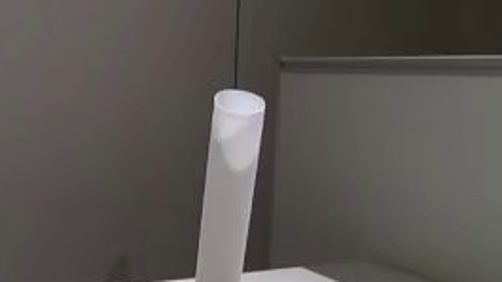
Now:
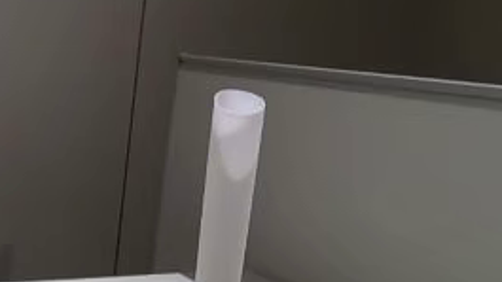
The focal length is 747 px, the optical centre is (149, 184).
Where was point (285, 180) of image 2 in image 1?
[398, 166]
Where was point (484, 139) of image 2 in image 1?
out of view
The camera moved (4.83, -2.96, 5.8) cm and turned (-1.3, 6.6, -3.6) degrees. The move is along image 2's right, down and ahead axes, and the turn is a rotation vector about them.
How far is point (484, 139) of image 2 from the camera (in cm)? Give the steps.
In image 1: out of view, so can't triangulate
Estimated depth ≈ 86.1 cm
